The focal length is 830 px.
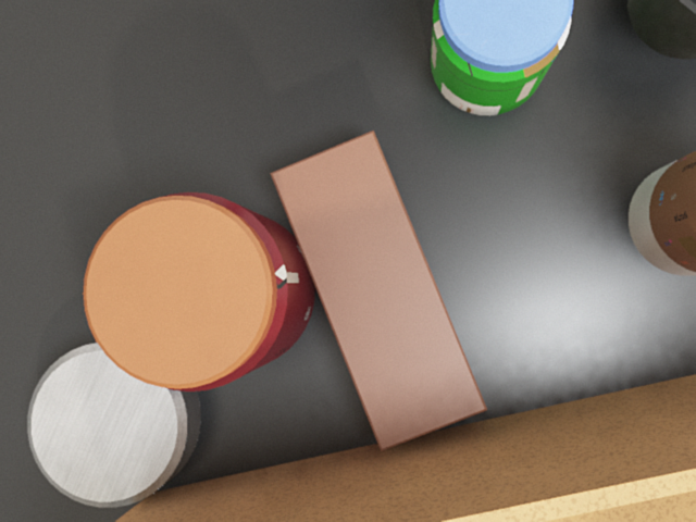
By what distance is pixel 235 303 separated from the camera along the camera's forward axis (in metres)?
0.333

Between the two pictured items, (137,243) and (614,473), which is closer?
(614,473)

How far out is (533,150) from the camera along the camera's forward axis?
443 millimetres

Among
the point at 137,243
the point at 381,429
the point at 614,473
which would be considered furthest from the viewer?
the point at 381,429

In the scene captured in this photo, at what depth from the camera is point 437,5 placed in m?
0.369

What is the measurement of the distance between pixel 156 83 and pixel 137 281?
0.166 meters

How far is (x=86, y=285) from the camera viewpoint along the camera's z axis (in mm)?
338

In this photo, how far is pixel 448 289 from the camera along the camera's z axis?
44.4cm

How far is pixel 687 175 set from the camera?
0.347 m

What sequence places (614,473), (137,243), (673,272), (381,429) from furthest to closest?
(673,272) → (381,429) → (137,243) → (614,473)

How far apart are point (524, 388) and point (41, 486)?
10.69 inches

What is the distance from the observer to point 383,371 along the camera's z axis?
1.302 ft

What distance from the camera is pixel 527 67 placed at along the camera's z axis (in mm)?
363

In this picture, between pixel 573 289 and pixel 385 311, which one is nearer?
pixel 385 311

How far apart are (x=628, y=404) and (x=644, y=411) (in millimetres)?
25

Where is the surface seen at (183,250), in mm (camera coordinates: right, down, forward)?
(-67, -4, 335)

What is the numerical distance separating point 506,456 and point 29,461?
0.271 meters

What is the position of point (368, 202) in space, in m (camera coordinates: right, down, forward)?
(0.010, -0.028, 0.400)

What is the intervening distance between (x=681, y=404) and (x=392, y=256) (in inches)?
5.77

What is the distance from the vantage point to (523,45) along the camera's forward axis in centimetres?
34.7

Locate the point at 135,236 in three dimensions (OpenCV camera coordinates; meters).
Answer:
(-0.087, -0.010, 0.337)

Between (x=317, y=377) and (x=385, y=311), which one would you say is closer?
(x=385, y=311)

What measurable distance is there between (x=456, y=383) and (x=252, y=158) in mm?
167
